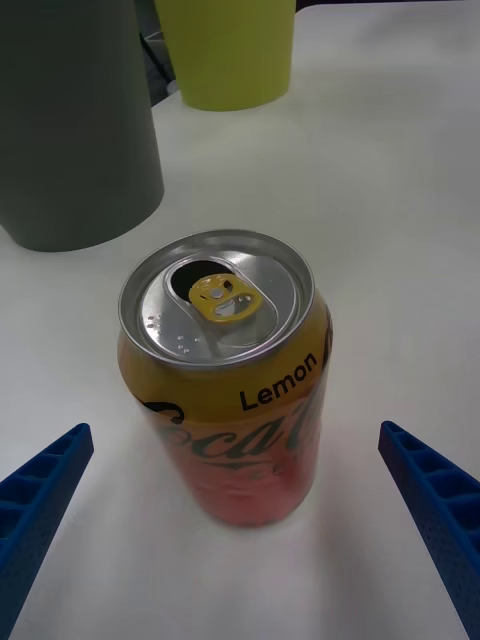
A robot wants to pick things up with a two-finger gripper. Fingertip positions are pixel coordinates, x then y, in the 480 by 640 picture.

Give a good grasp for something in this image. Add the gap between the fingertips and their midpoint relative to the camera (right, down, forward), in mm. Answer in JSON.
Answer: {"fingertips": [[99, 385], [353, 338]], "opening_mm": 85, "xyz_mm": [-3, 13, 130]}

